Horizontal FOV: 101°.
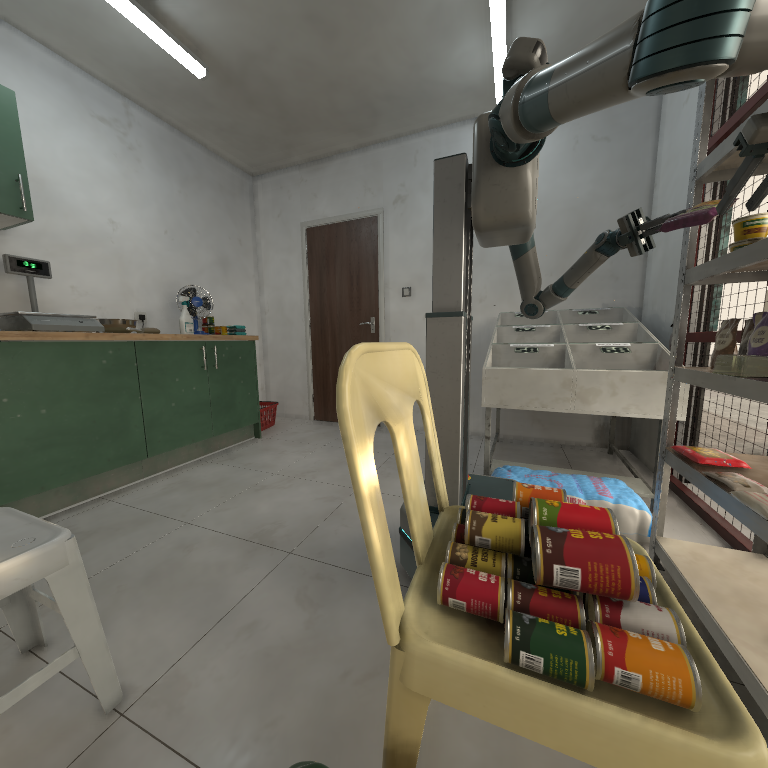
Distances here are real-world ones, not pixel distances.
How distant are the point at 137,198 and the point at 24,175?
841 millimetres

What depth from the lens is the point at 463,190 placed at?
0.94 m

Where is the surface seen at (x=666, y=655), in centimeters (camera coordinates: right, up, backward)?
(29.7, -28.5, -33.1)

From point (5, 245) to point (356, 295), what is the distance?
226.2 centimetres

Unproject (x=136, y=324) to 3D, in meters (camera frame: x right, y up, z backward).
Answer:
(-1.684, 0.405, -2.142)

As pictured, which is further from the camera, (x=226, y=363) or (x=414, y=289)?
(x=414, y=289)

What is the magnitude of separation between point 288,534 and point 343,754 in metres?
0.83

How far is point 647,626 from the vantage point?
0.37m

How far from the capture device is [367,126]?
2588mm

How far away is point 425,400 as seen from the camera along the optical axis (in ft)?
2.27

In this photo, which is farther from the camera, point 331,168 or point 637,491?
point 331,168

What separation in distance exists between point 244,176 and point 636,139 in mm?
3388

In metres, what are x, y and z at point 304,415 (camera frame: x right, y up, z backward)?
(-0.882, -0.349, -3.491)

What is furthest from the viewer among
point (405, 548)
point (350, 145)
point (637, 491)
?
point (350, 145)

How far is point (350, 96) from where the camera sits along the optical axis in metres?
2.27

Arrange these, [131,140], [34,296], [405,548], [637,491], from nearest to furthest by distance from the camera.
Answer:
1. [405,548]
2. [637,491]
3. [34,296]
4. [131,140]

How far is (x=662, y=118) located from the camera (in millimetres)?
2064

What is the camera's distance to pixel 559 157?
2326 mm

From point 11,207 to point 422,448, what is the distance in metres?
2.71

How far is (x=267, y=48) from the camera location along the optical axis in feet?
6.21

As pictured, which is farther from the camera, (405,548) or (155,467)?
(155,467)

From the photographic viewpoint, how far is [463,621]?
0.43 m

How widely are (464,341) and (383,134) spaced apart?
2624 millimetres
